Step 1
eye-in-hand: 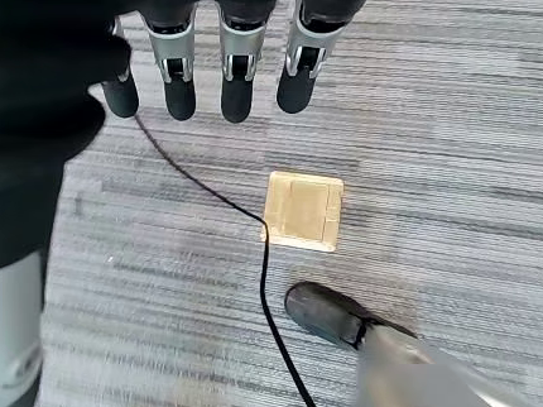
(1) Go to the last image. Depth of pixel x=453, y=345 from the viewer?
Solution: Roughly 61.2 cm.
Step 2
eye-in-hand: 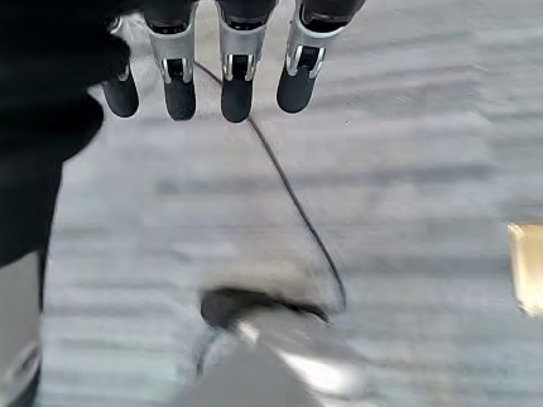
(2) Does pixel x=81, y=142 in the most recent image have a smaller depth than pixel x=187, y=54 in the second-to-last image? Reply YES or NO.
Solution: YES.
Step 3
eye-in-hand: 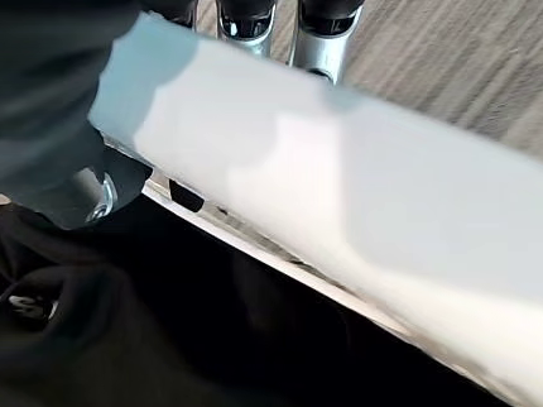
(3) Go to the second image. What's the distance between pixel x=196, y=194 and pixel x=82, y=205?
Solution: Roughly 20.0 cm.
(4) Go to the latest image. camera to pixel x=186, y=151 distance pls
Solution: Roughly 7.2 cm.
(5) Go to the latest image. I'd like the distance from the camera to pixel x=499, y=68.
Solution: Roughly 68.8 cm.
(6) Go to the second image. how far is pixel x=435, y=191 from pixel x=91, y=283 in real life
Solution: Roughly 54.1 cm.
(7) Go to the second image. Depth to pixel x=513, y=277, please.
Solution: Roughly 59.5 cm.
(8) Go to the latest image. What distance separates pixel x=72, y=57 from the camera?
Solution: Roughly 5.3 cm.
